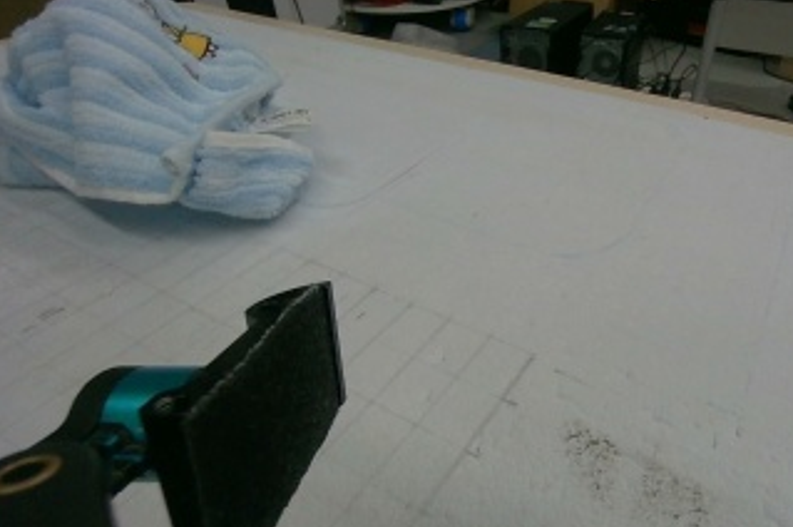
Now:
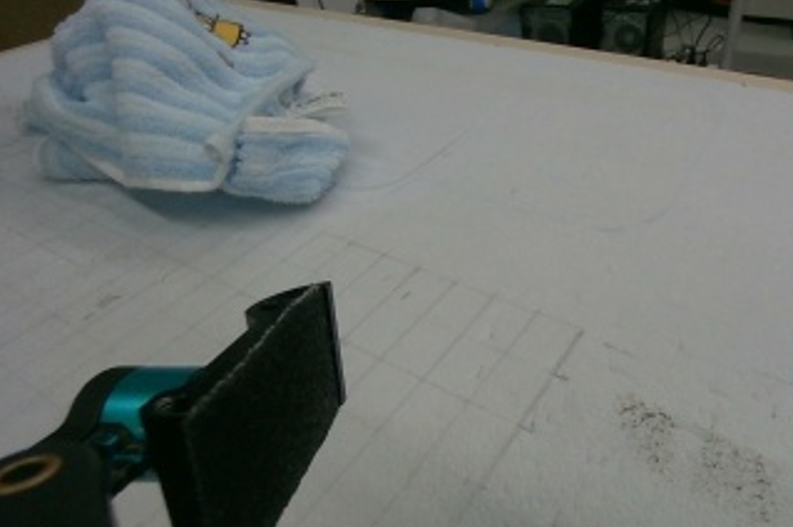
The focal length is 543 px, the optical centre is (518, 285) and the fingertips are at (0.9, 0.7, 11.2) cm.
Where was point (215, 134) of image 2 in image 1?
[173, 147]
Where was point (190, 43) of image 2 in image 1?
[153, 54]
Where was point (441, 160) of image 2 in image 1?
[405, 180]
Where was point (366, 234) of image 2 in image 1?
[325, 253]
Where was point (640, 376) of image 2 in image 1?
[587, 403]
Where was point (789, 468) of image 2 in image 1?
[725, 497]
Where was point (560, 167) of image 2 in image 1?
[523, 192]
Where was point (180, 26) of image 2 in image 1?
[144, 36]
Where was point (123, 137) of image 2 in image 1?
[77, 146]
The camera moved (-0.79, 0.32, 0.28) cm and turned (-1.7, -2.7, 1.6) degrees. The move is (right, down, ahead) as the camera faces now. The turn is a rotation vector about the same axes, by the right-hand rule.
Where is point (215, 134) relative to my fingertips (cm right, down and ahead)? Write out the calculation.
In image 1: (173, 147)
Lens distortion: small, but the parallax is too slight for a reliable depth
Depth ≈ 24.7 cm
Right of the camera ≈ -14.0 cm
Down from the camera ≈ -6.9 cm
From the fingertips = (right, down, depth) - fingertips = (-14.0, -6.9, 24.7) - (0.9, 0.7, 11.2) = (-14.9, -7.6, 13.5) cm
Between the fingers? no
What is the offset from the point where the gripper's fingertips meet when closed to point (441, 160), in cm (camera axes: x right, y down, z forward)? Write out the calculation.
In image 1: (405, 180)
Lens distortion: small
Corrected for the turn = (405, 180) rotated by (1.7, 2.7, -1.6) degrees = (428, 167)
Disparity in x = 428 - 441 = -13 px
Pixels from centre = 428 - 518 = -90 px
Depth = (focal length * move right - pixels from centre * move ahead) / disparity = (543 * (-0.79) - (-90) * 0.28) / (-13) = (-428.97 - (-25.2)) / (-13) = -403.77 / (-13) = 31.1 cm
Right of the camera = (x - centre x) * depth / focal length = (441 - 518) * 31.1 / 543 = -4.4 cm
Down from the camera = (y - centre y) * depth / focal length = (160 - 285) * 31.1 / 543 = -7.2 cm
From the fingertips = (right, down, depth) - fingertips = (-4.4, -7.2, 31.1) - (0.9, 0.7, 11.2) = (-5.3, -7.9, 19.9) cm
Between the fingers? no
